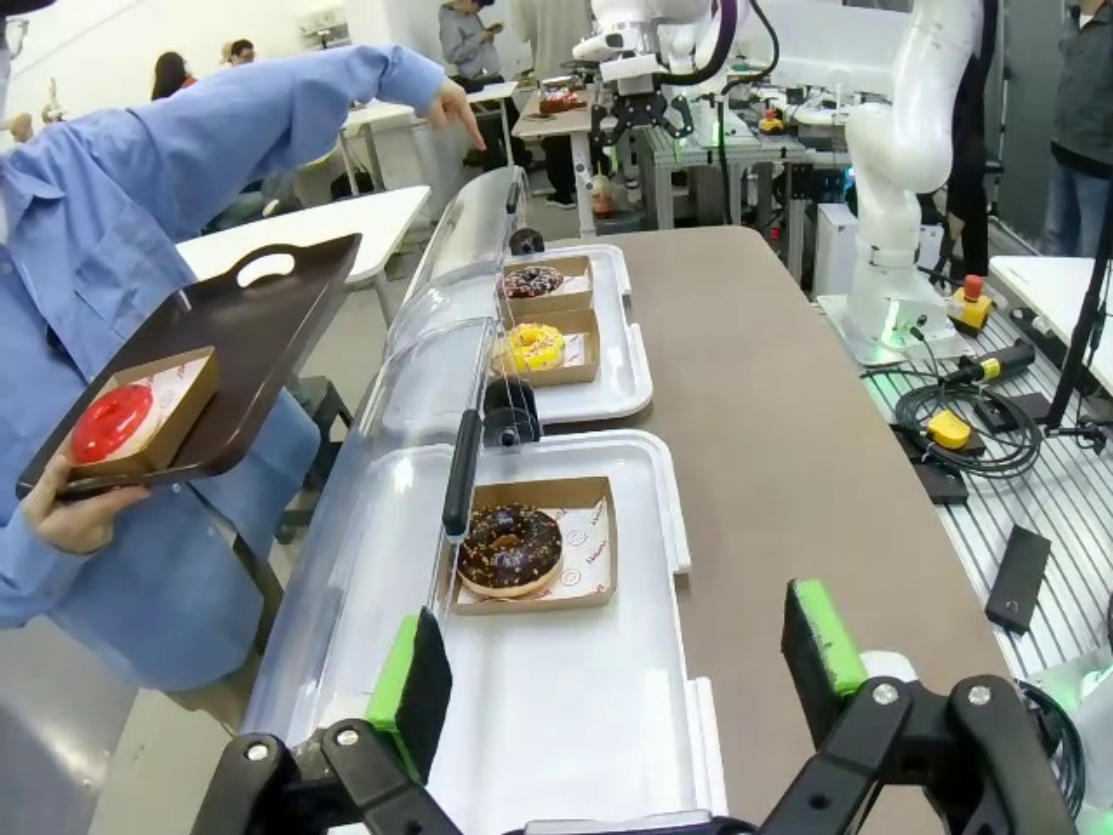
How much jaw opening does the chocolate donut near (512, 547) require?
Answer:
approximately 3.2 inches
